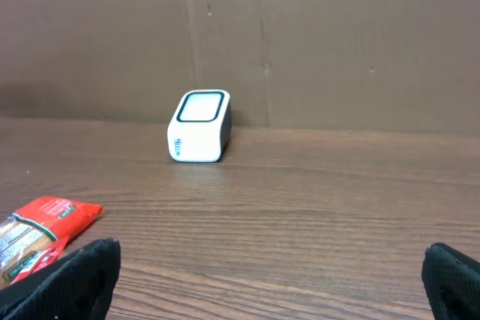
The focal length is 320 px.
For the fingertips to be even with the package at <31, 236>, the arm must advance 0.194 m.
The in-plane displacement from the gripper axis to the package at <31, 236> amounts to 0.257 m left and 0.164 m down.
